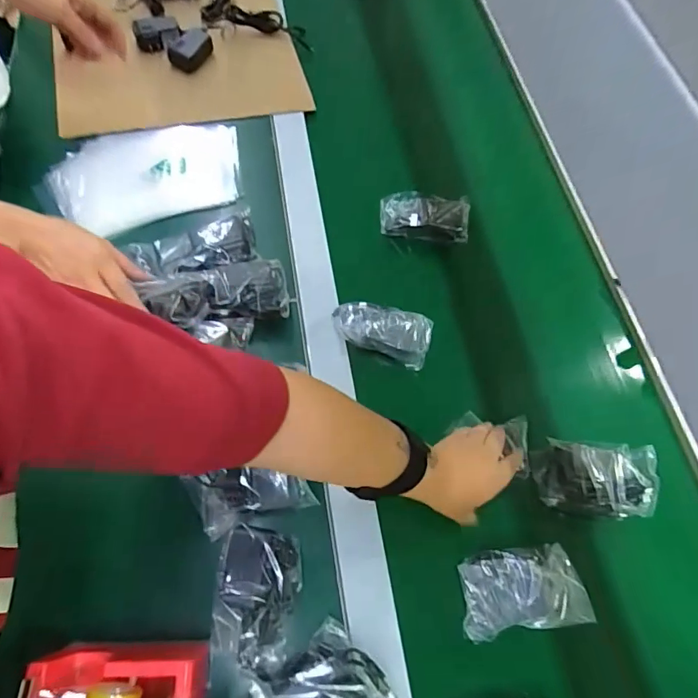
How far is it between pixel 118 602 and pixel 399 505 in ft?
1.09

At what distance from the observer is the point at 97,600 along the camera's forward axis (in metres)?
0.46

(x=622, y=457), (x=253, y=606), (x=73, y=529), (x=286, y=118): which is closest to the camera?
(x=253, y=606)

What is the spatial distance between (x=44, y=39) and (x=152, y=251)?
76.9 cm

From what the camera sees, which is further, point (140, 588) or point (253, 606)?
point (140, 588)

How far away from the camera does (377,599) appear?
45.4cm

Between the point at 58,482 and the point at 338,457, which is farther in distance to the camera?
the point at 58,482

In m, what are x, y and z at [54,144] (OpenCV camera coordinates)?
(-0.460, -0.319, 0.701)

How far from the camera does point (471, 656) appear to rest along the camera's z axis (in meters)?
0.50

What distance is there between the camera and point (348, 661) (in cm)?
40.3

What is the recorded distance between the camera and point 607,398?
3.568ft

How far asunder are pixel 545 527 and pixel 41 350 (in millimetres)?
546

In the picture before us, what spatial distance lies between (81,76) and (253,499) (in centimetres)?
84.2

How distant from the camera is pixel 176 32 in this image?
763 mm

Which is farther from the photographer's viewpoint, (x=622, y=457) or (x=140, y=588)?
(x=622, y=457)

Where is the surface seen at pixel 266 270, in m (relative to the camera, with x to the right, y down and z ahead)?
(-0.103, -0.097, 0.561)

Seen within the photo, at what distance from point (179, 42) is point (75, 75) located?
0.752 feet

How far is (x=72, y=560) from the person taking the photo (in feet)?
1.54

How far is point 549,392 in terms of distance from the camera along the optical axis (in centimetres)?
116.6

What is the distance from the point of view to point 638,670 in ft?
2.07

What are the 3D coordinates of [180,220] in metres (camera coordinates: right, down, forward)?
(-0.234, -0.178, 0.625)

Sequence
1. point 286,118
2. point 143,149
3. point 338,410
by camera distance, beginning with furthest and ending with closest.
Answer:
point 286,118, point 143,149, point 338,410

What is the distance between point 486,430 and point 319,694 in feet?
0.98
